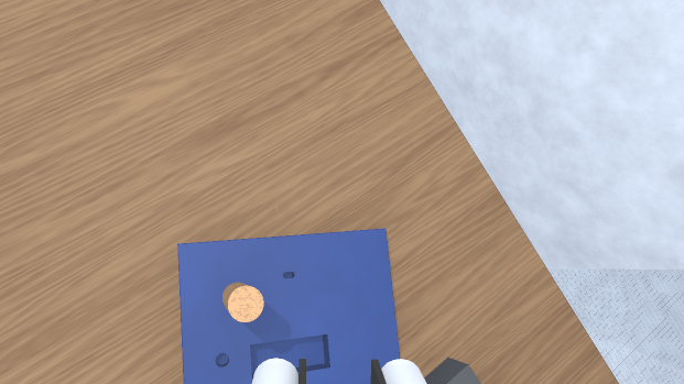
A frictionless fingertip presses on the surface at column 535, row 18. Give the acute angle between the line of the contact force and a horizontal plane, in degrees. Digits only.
0

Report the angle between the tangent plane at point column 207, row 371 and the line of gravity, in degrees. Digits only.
90

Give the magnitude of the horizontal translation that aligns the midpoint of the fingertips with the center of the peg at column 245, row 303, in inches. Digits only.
1

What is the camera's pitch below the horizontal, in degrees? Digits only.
70

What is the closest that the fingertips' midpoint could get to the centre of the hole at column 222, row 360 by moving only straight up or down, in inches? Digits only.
1

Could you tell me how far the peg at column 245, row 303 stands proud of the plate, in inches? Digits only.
2

